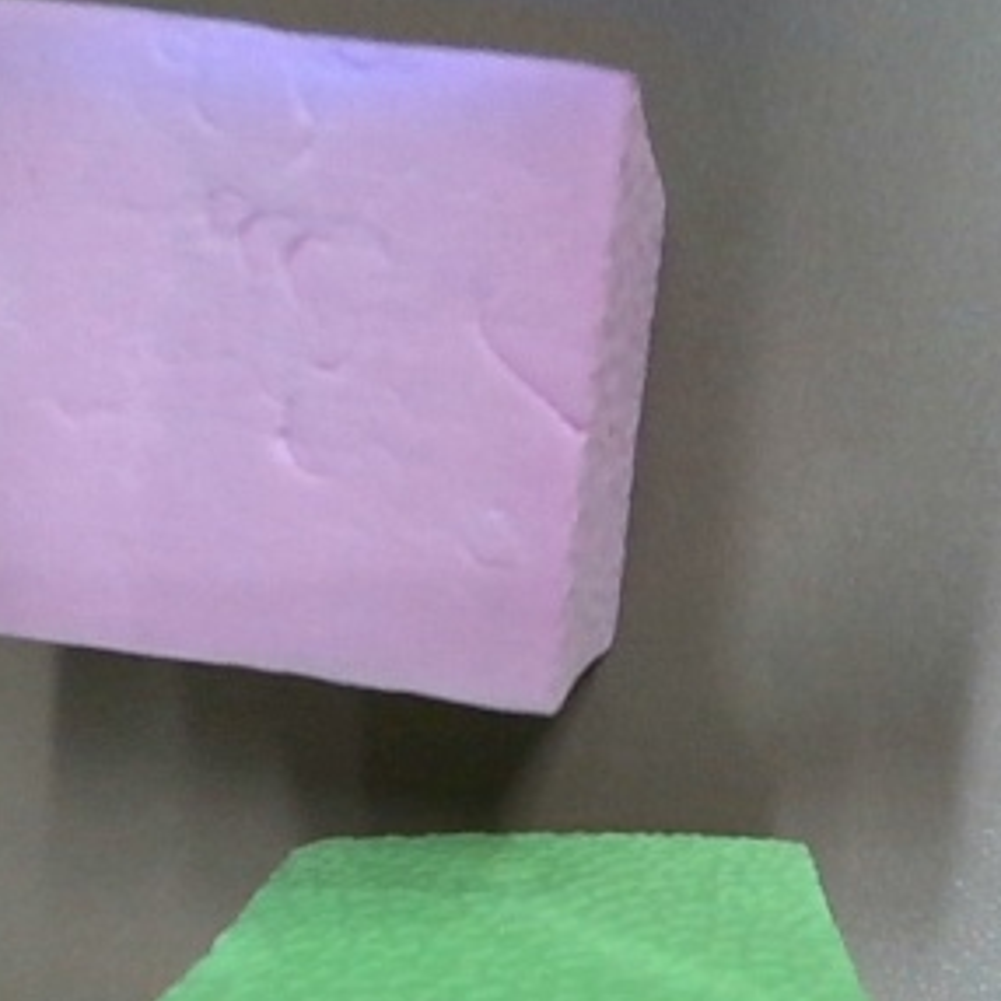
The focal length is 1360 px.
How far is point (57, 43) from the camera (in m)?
0.122
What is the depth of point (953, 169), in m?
0.172
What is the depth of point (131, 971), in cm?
19.4
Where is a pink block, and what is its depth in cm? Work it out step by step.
Location: (295, 351)
Edge pixels: (246, 663), (322, 41)
Size in the image = √((322 − 246)² + (663 − 41)²) = 627 px
Physical size ≈ 5.7 cm
Distance = focal length × physical size / size in the image = 1360 × 5.7 / 627 = 12.4 cm
